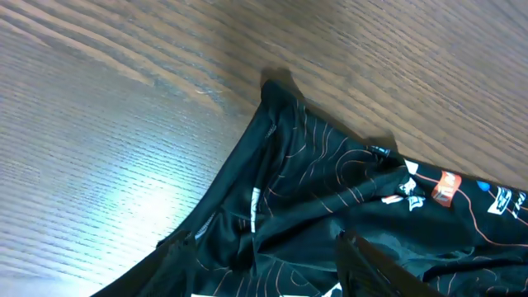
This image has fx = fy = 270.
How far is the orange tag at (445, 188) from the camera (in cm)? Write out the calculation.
Actual span ≈ 3.5 cm
Edge pixels: (439, 203), (453, 173)
Span in pixels = √((453 − 439)² + (203 − 173)²) = 33 px
Distance = focal length × actual span / span in pixels = 270 × 3.5 / 33 = 28.6 cm
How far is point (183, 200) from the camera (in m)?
0.23
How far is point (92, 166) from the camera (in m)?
0.22
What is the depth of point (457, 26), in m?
0.26
